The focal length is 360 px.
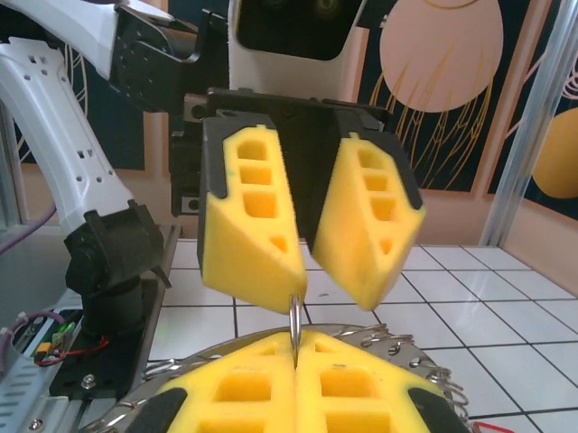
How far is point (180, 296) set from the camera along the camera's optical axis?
0.502 meters

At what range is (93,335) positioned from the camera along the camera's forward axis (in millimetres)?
393

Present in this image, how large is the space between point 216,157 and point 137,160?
1.986 feet

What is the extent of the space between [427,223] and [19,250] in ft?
2.607

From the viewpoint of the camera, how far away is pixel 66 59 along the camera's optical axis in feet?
1.888

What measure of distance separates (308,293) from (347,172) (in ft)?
1.431

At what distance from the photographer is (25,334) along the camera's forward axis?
15.90 inches

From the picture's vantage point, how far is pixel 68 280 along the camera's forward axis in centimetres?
36.5

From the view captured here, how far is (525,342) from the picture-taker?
0.491m

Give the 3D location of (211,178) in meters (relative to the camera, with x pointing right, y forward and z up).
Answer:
(-0.023, 0.108, 0.013)

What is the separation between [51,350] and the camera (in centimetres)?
37.0

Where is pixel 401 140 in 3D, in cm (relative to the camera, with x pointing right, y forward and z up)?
(23.3, 73.5, 16.5)

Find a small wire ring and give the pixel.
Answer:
[294,317]

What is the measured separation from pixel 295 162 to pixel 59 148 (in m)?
0.292

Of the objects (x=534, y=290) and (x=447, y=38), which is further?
(x=447, y=38)

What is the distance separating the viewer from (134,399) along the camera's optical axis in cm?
33.0

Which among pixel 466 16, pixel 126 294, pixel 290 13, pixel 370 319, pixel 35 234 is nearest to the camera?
pixel 290 13

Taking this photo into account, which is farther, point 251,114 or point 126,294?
point 126,294
